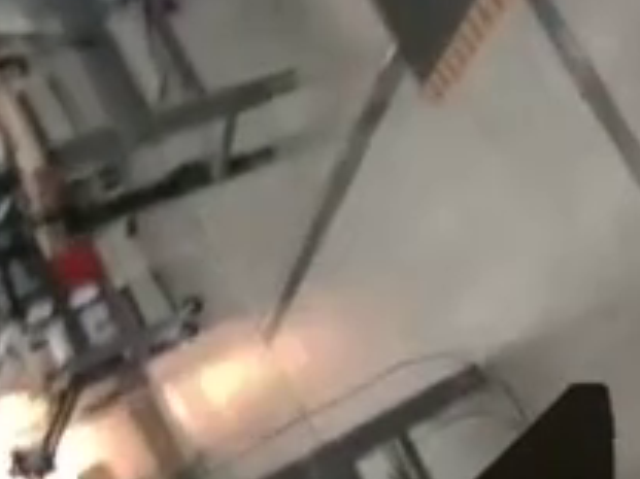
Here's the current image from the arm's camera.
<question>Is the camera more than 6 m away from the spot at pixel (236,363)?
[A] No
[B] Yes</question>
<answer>A</answer>
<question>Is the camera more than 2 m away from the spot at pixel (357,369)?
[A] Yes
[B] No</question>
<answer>A</answer>
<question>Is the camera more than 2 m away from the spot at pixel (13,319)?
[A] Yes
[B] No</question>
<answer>A</answer>
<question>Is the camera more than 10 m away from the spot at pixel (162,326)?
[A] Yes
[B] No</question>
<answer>B</answer>
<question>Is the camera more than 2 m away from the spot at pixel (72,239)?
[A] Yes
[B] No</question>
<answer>A</answer>
